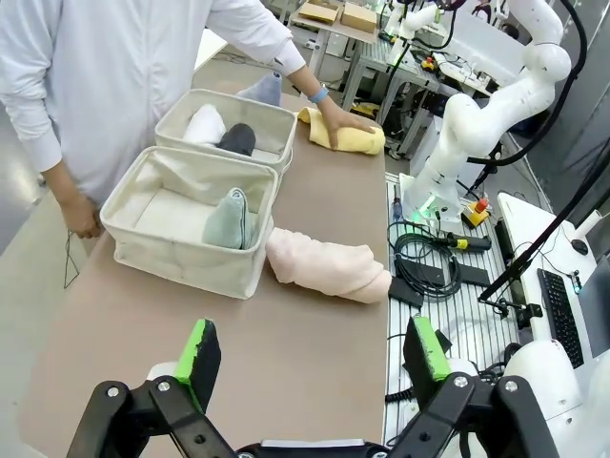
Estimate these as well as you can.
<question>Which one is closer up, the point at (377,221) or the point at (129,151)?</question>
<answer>The point at (129,151).</answer>
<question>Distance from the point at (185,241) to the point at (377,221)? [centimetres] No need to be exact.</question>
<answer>49 centimetres.</answer>
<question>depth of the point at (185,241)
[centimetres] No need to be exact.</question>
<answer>50 centimetres.</answer>
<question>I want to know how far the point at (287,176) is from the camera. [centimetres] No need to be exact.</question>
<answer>86 centimetres.</answer>
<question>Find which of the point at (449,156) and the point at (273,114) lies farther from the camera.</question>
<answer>The point at (449,156).</answer>
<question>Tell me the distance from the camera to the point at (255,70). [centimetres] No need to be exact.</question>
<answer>325 centimetres.</answer>
